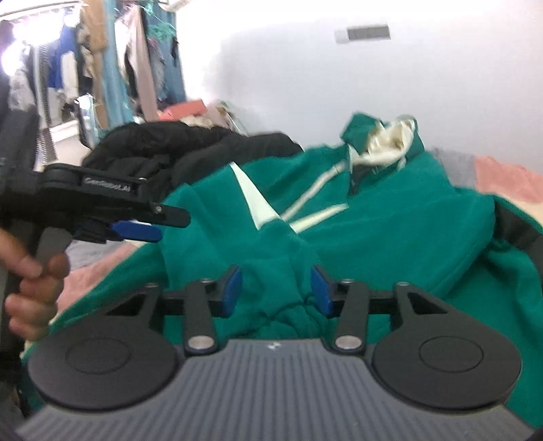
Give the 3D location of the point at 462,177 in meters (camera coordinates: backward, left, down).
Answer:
(-0.381, -0.357, -0.063)

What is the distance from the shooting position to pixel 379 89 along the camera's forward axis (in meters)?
1.309

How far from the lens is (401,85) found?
48.33 inches

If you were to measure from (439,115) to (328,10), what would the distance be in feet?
3.156

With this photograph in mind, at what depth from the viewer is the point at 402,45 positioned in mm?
1108

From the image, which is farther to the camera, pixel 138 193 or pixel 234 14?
pixel 234 14

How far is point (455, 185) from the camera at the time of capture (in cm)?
37.7

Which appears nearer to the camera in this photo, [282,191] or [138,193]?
[138,193]

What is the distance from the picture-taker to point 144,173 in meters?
0.518

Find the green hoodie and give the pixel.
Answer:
[390,231]

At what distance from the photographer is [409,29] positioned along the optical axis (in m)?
1.031

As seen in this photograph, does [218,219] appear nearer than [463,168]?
Yes

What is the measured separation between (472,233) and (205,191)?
0.358 meters

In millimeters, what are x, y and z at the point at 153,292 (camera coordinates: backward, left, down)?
(-80, 44, 30)

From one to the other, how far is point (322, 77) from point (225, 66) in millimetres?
823

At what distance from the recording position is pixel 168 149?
0.680 meters

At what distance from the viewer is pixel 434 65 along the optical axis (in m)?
1.061

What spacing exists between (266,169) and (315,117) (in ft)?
4.284
